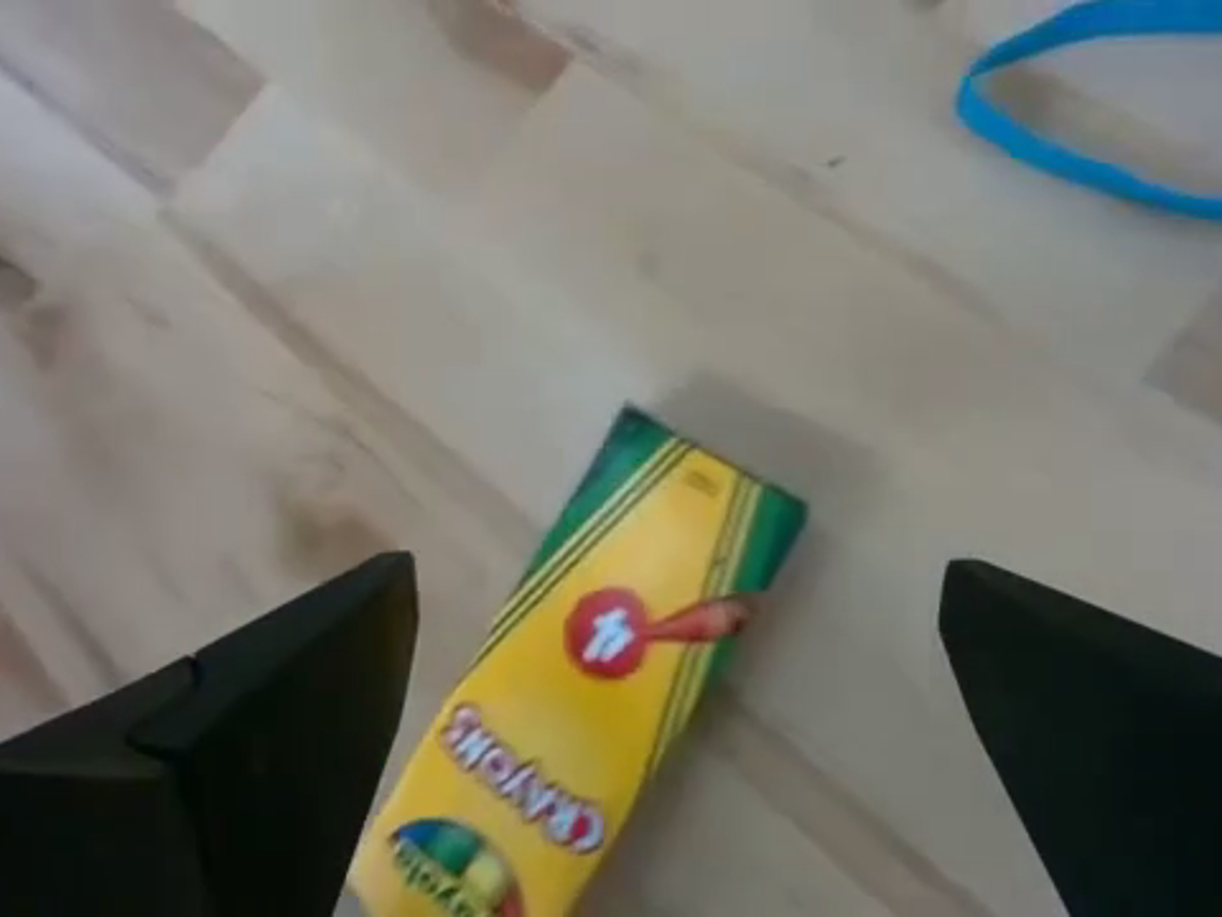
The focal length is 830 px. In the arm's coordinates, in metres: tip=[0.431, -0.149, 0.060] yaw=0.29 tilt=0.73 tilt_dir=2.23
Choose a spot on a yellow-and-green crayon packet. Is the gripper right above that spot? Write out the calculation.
Yellow-and-green crayon packet: at (584, 671)
Spot straight below the gripper: (722, 632)
Gap right in the picture ≈ -0.023 m
Gap up in the picture ≈ -0.006 m
Picture right, in the arm's axes = (cos(yaw), sin(yaw)) = (cos(0.29), sin(0.29)) = (0.958, 0.286)
Picture up, in the arm's axes = (-sin(yaw), cos(yaw)) = (-0.286, 0.958)
Move = gap right · picture right + gap up · picture up = -0.023 · (0.958, 0.286) + (-0.006) · (-0.286, 0.958) = (-0.020, -0.012) m
Target = tip + move = (0.431, -0.149) + (-0.020, -0.012) = (0.411, -0.161) m
Length of the move = √((-0.020)² + (-0.012)²) = 0.023 m
Lined up (within 0.02 m)? 0.023 ≥ 0.02, so no
